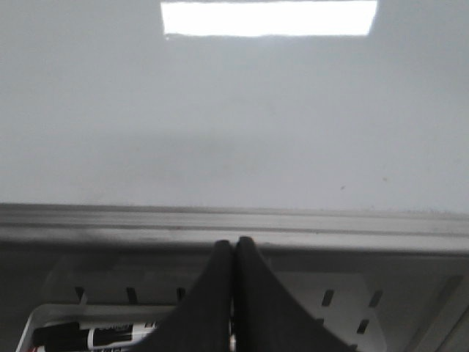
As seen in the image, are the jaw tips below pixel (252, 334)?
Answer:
no
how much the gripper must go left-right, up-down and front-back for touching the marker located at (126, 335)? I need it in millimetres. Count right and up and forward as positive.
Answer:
(-87, -155, 126)
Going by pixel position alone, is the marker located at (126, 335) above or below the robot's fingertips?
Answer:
below
